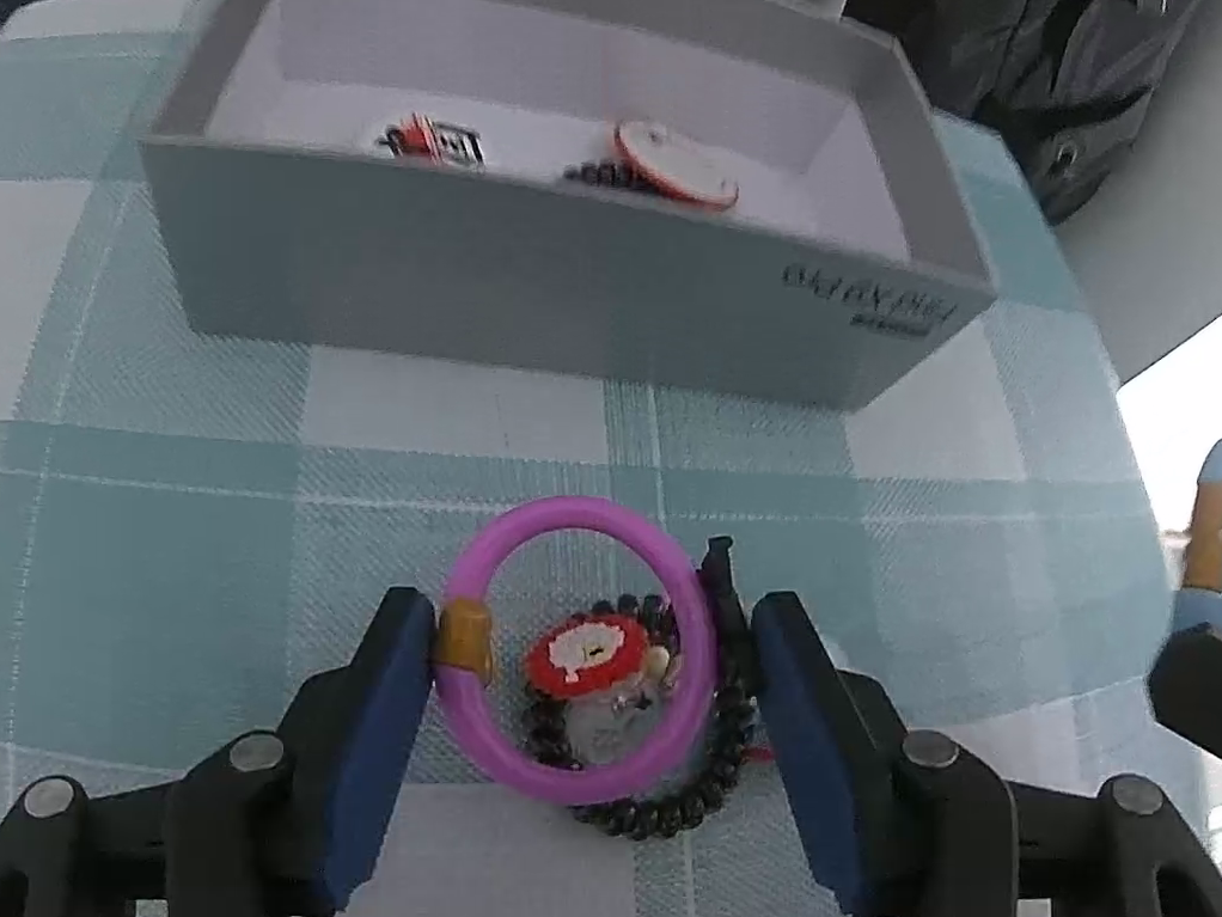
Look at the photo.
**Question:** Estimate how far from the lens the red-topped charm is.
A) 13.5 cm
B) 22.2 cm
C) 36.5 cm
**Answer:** A

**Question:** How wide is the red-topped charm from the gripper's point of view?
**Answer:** 2.4 cm.

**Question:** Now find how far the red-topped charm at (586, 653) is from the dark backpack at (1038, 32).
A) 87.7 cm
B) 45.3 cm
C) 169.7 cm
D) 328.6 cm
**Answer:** B

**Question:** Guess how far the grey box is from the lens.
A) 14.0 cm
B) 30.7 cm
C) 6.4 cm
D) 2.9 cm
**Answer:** A

